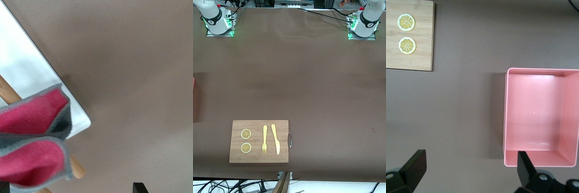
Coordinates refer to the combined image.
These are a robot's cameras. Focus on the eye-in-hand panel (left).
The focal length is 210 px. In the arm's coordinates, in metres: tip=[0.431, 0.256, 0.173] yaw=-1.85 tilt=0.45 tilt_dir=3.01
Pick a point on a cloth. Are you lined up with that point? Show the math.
Cloth: pixel (14, 132)
Spot straight below the gripper: (71, 174)
Error right in the picture ≈ -0.055 m
Error up in the picture ≈ 0.013 m
Picture right, in the arm's axes = (cos(yaw), sin(yaw)) = (cos(-1.85), sin(-1.85)) = (-0.276, -0.961)
Picture up, in the arm's axes = (-sin(yaw), cos(yaw)) = (0.961, -0.276)
Move = error right * picture right + error up * picture up = -0.055 * (-0.276, -0.961) + 0.013 * (0.961, -0.276) = (0.028, 0.049) m
Goal = tip + move = (0.431, 0.256) + (0.028, 0.049) = (0.459, 0.305) m
Distance to move = sqrt(0.028^2 + 0.049^2) = 0.056 m
Lined up (within 0.02 m)? 0.056 >= 0.02, so no
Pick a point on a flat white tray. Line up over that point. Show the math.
Flat white tray: pixel (20, 57)
Spot straight below the gripper: (71, 174)
Error right in the picture ≈ -0.066 m
Error up in the picture ≈ 0.052 m
Picture right, in the arm's axes = (cos(yaw), sin(yaw)) = (cos(-1.85), sin(-1.85)) = (-0.276, -0.961)
Picture up, in the arm's axes = (-sin(yaw), cos(yaw)) = (0.961, -0.276)
Move = error right * picture right + error up * picture up = -0.066 * (-0.276, -0.961) + 0.052 * (0.961, -0.276) = (0.068, 0.049) m
Goal = tip + move = (0.431, 0.256) + (0.068, 0.049) = (0.499, 0.305) m
Distance to move = sqrt(0.068^2 + 0.049^2) = 0.084 m
Lined up before moving (within 0.02 m)? 0.084 >= 0.02, so no
